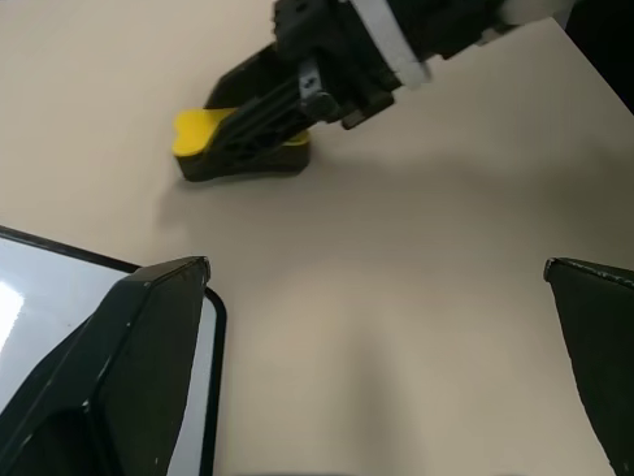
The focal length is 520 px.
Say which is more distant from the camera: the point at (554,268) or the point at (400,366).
The point at (400,366).
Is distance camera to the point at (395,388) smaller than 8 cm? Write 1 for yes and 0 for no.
0
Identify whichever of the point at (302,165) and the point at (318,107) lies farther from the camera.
The point at (302,165).
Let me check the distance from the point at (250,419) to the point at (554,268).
12.5 cm.
